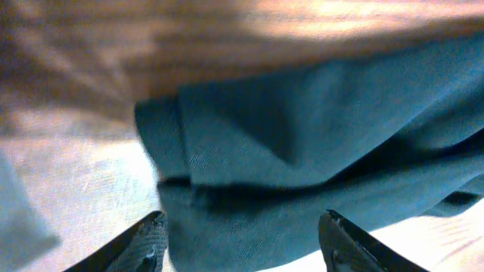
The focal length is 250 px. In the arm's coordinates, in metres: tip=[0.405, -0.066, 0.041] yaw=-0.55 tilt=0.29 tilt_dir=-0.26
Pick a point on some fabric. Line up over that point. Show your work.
Fabric: pixel (349, 136)
Going straight down, the gripper lands at: (220, 170)
Gap right in the picture ≈ 0.076 m
Gap up in the picture ≈ 0.014 m
Picture right, in the arm's axes = (cos(yaw), sin(yaw)) = (cos(-0.55), sin(-0.55)) = (0.853, -0.523)
Picture up, in the arm's axes = (-sin(yaw), cos(yaw)) = (0.523, 0.853)
Move = gap right × picture right + gap up × picture up = 0.076 × (0.853, -0.523) + 0.014 × (0.523, 0.853) = (0.072, -0.028) m
Target = tip + move = (0.405, -0.066) + (0.072, -0.028) = (0.477, -0.094) m
Distance to move = √(0.072² + (-0.028)²) = 0.077 m
Lined up before moving (within 0.02 m)? 0.077 ≥ 0.02, so no
